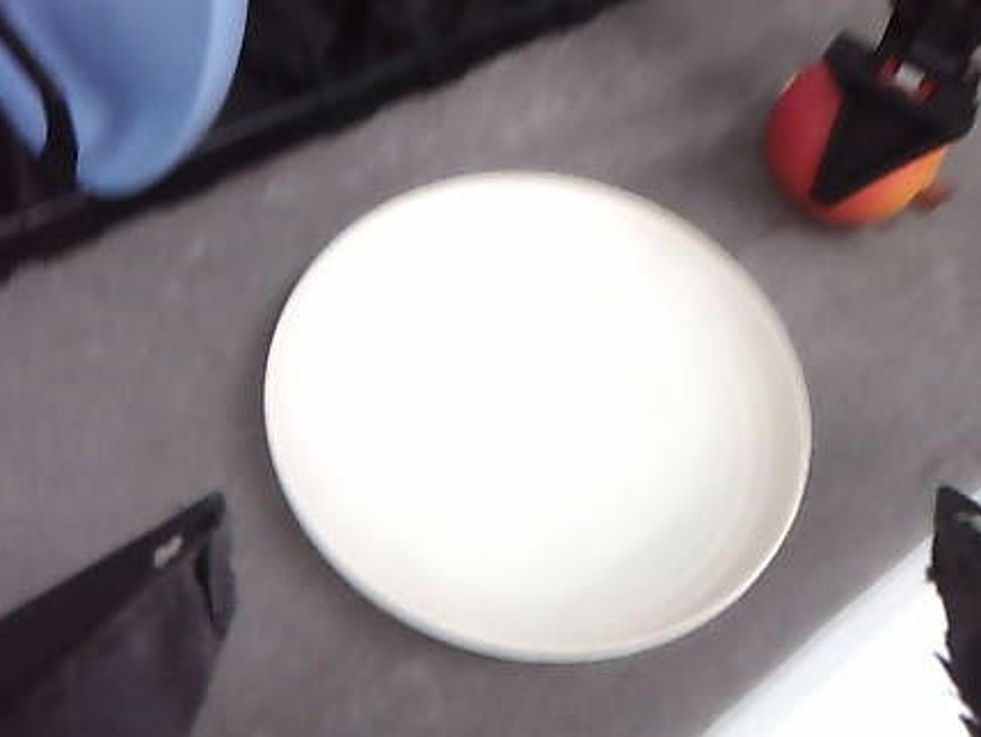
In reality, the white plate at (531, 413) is 20.7 cm wide.
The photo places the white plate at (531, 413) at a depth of 40.8 cm.
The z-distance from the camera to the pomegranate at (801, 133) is 47.2 cm.
